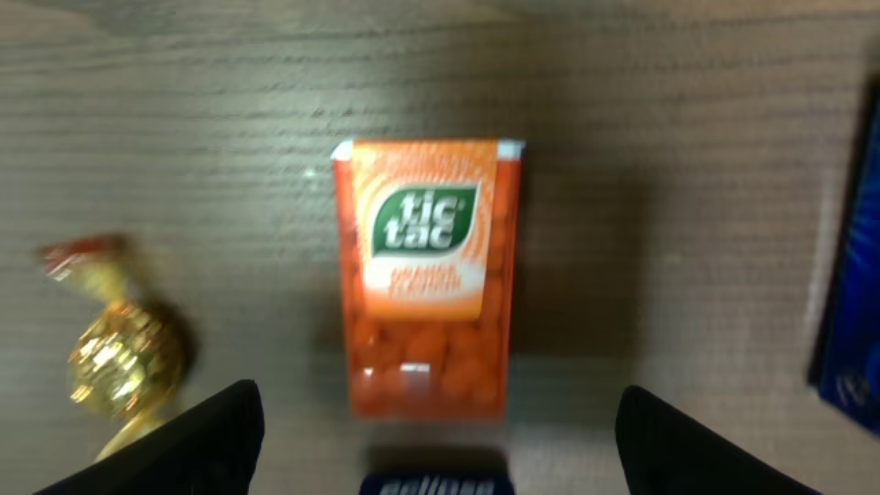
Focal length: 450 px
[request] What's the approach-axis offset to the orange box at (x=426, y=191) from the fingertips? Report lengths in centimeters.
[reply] I'd say 1.7 centimeters.
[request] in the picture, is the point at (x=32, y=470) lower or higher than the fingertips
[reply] In the picture, the point at (x=32, y=470) appears lower than the fingertips.
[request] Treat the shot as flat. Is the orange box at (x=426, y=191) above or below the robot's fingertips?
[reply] The orange box at (x=426, y=191) appears above the robot's fingertips in the shot.
